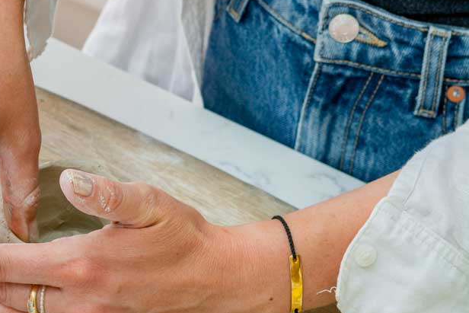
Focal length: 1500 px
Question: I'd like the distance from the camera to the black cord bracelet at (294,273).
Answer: 29.5 in

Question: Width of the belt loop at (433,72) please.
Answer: 0.5 in

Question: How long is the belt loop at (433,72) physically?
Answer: 2.0 in

